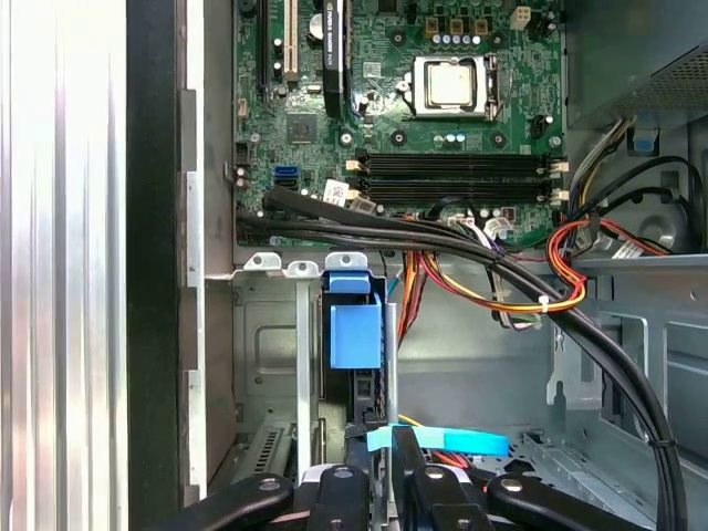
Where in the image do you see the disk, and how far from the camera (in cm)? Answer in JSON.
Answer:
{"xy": [356, 331], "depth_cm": 18.0}

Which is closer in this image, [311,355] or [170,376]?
[170,376]

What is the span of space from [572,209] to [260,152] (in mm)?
232

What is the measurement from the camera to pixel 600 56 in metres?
0.298

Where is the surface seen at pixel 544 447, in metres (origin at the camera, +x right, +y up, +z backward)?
(0.141, -0.131, -0.320)

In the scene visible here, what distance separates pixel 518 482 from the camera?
11.0cm

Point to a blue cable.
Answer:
[443,443]

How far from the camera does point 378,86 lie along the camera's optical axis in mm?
325

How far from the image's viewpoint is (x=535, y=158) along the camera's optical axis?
323 mm

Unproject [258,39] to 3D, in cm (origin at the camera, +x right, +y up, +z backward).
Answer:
(-7.0, 16.9, -31.8)

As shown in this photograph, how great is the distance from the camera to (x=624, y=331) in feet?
1.084

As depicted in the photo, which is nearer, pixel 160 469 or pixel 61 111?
pixel 160 469

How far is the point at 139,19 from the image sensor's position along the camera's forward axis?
0.160 meters

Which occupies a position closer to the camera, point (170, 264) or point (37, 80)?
point (170, 264)

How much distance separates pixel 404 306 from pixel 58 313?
0.264 meters

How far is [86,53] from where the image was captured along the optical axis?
330 millimetres

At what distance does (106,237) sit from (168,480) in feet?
0.763

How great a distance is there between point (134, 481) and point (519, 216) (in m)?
0.289

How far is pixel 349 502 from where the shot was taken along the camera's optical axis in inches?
3.86
